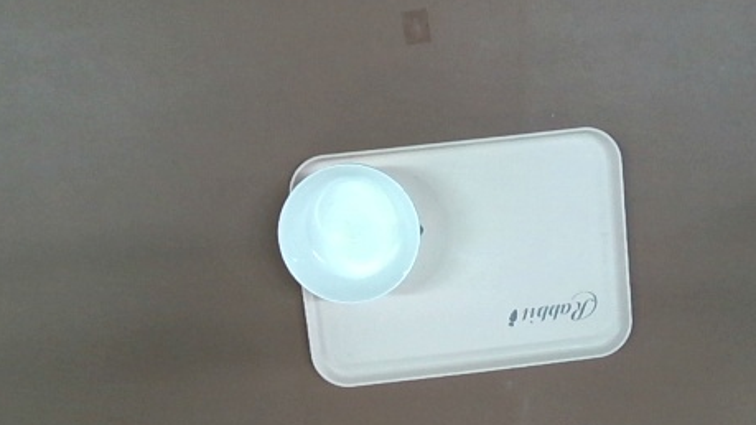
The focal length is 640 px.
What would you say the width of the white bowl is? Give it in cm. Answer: Close to 11.9 centimetres.
